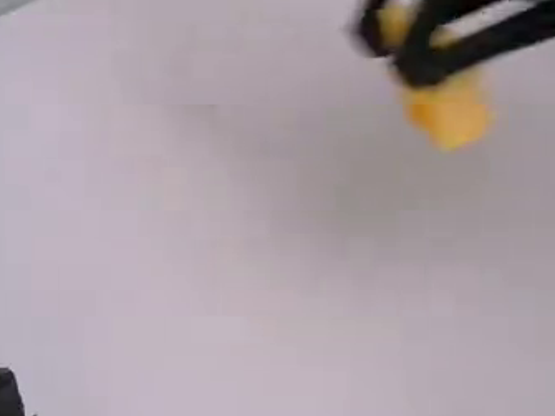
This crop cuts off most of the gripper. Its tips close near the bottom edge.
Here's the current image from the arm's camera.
[INFO] claw tip to the yellow block at [449, 111] distance: 14.6 centimetres.
